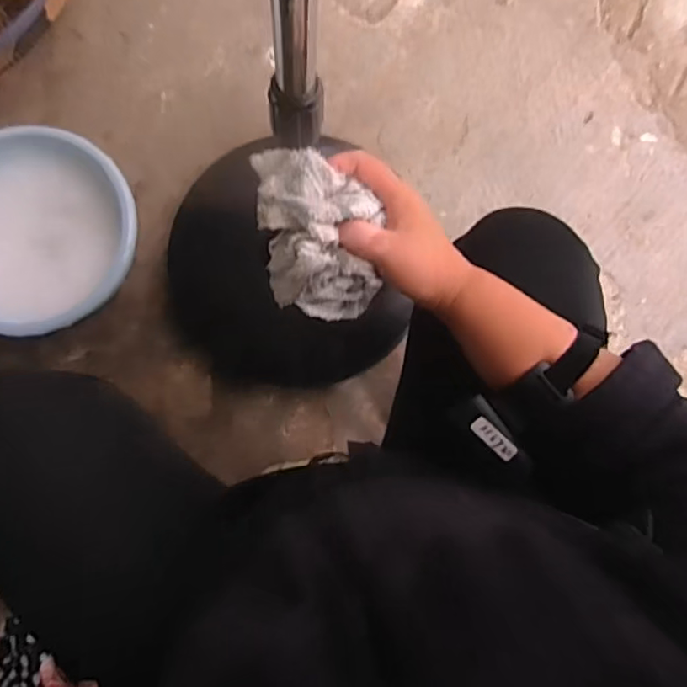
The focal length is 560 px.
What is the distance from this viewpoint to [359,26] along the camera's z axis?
1.03 metres

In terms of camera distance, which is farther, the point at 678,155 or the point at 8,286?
the point at 678,155

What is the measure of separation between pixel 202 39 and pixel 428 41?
0.41m

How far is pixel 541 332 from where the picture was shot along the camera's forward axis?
415mm

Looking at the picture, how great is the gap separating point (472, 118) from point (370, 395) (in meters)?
0.53

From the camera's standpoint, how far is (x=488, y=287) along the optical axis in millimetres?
430

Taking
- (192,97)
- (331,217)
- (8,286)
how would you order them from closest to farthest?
(331,217)
(8,286)
(192,97)

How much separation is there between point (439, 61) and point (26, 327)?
0.82 m

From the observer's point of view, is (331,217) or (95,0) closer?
(331,217)

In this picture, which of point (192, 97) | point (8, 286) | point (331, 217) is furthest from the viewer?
point (192, 97)

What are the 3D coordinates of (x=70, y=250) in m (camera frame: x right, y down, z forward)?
(-0.424, -0.144, 0.876)

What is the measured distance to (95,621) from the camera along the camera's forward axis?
1.580 ft

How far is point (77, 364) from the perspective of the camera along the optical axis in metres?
0.92

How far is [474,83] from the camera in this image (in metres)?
1.01

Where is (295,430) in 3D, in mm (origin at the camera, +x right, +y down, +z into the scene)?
(-77, 138, 896)

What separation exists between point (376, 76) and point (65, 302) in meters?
0.66

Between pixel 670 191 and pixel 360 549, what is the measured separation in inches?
38.41

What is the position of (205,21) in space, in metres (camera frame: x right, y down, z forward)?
(-0.246, -0.575, 1.009)

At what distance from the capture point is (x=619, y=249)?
3.210ft

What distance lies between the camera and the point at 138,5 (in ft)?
3.35

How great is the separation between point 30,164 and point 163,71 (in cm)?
30.5

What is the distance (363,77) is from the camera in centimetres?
101.0
